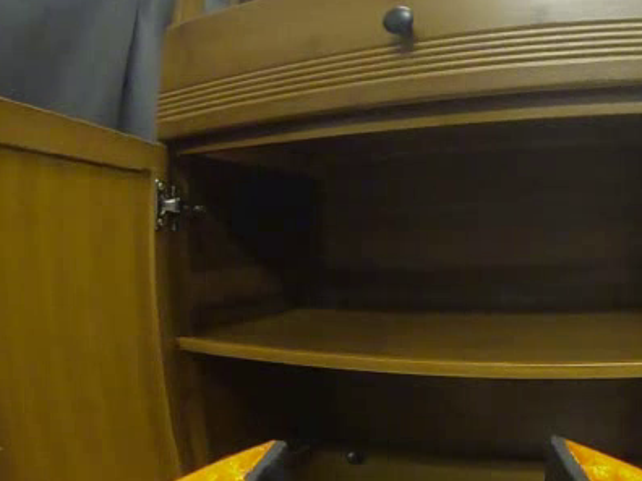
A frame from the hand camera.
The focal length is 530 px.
Operator: From the camera's point of view, is point (x=493, y=295) or the shoe cabinet at (x=454, y=57) farther away?
Robot: Point (x=493, y=295) is further away.
Operator: From the camera's point of view, is point (x=203, y=34) or point (x=433, y=193) farther away?
Robot: Point (x=433, y=193) is further away.
Operator: From the camera's point of view, is point (x=119, y=5) or point (x=7, y=370) farther away?
Robot: Point (x=119, y=5) is further away.
Operator: From the camera's point of view, is point (x=0, y=170) or point (x=530, y=292) farther away?
Robot: Point (x=530, y=292) is further away.
Operator: Determine the distance from point (x=203, y=34) to the shoe cabinet at (x=454, y=57).
Robot: Just about 29.2 centimetres.
Operator: Estimate the distance that separates point (x=119, y=5) and point (x=493, y=295).
Robot: About 160.7 centimetres.
Operator: Can you measure point (x=530, y=292) to point (x=7, y=370)?
Robot: The distance is about 65.1 centimetres.
